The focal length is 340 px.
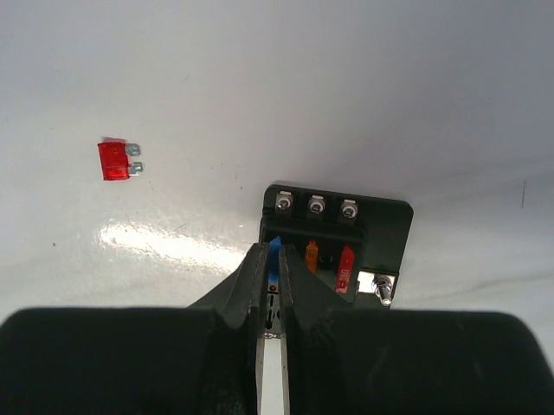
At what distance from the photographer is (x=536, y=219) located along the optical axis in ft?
0.524

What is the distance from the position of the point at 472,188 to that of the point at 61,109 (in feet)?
0.646

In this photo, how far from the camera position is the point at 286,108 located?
0.152 meters

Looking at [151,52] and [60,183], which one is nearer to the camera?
[151,52]

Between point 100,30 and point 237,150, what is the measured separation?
78 millimetres

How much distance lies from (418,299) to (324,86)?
0.118 metres

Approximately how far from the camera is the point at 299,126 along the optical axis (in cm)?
15.4

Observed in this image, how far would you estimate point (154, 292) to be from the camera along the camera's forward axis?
0.189m

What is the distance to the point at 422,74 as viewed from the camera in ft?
0.469

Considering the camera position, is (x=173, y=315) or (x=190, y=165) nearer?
(x=173, y=315)

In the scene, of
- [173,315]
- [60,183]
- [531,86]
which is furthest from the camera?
[60,183]

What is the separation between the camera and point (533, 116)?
14.5 cm

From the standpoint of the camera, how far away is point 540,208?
6.22 inches

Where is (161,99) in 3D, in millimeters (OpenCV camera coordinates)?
(-54, -50, 154)

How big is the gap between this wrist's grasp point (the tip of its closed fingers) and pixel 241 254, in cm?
3.2

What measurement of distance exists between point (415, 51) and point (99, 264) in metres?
0.188

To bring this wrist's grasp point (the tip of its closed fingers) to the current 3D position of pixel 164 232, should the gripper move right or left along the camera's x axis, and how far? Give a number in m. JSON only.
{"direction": "left", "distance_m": 0.054}

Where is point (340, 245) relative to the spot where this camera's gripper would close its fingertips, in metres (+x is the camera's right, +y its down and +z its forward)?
(0.033, -0.002, 0.005)

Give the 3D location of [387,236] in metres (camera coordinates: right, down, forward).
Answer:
(0.052, 0.013, 0.163)

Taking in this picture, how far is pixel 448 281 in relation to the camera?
0.569 ft

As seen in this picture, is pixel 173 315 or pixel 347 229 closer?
pixel 173 315

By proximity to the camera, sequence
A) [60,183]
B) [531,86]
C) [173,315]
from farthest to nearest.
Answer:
[60,183], [531,86], [173,315]

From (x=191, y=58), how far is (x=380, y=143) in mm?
92

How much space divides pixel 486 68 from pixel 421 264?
3.69 inches

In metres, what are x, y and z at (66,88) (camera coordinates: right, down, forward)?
(-0.099, -0.056, 0.156)

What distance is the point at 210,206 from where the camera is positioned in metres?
0.170

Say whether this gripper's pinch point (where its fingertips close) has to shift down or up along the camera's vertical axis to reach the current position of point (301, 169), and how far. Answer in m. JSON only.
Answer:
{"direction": "up", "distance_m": 0.037}
